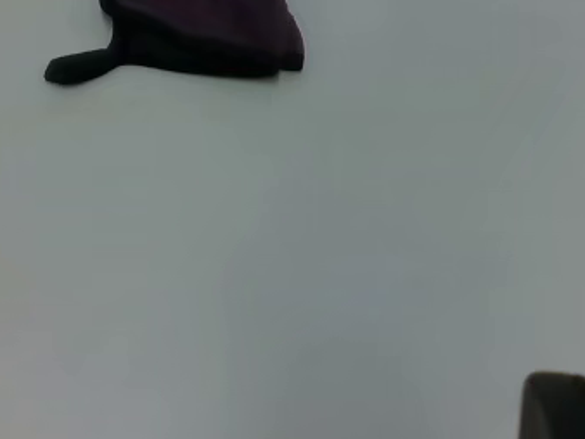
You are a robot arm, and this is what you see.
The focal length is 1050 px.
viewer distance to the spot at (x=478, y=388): 50.5 cm
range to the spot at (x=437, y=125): 57.7 cm
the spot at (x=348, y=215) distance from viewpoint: 54.5 cm
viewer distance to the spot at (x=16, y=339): 49.8 cm
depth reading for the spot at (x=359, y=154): 56.3 cm
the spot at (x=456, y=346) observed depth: 51.4 cm
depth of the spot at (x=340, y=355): 50.7 cm
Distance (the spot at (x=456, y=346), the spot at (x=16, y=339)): 20.9 cm
